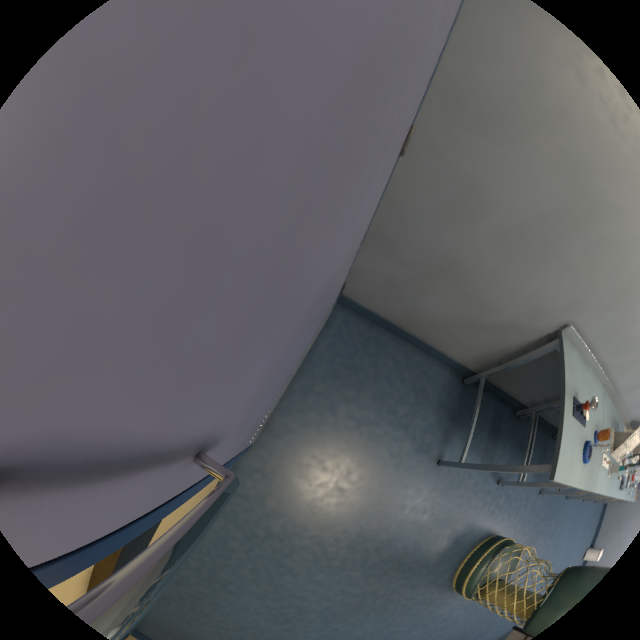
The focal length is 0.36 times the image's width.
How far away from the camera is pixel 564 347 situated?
1.960 feet

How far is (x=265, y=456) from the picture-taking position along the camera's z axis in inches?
39.01

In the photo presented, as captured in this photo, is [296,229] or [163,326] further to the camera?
[296,229]

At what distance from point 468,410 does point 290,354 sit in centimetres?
136.5

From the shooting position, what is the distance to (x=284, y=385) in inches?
36.84

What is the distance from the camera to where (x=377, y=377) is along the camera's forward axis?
126.4 cm

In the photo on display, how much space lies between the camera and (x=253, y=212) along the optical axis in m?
0.112

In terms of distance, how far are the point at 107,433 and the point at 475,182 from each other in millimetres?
879

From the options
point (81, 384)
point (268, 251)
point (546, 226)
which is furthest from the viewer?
point (546, 226)

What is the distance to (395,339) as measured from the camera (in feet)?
4.552

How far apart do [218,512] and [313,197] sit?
267mm

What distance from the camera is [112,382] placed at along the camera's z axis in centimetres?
6.7

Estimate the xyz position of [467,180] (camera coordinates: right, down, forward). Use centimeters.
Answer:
(45.9, -43.5, 52.4)

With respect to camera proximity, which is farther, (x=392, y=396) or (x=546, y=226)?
(x=392, y=396)

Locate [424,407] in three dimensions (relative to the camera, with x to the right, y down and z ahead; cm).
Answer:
(62.8, 52.6, 122.3)

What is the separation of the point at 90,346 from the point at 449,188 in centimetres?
84.7

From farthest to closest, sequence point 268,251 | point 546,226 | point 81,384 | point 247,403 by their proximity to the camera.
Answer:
1. point 546,226
2. point 247,403
3. point 268,251
4. point 81,384

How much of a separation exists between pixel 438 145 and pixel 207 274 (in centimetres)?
74.9

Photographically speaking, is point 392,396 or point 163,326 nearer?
point 163,326

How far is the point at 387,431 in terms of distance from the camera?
3.726 ft

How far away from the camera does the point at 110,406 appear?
0.068m

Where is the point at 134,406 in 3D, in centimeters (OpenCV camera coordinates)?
(-9.5, 4.5, 8.6)

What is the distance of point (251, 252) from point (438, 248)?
85.9 cm
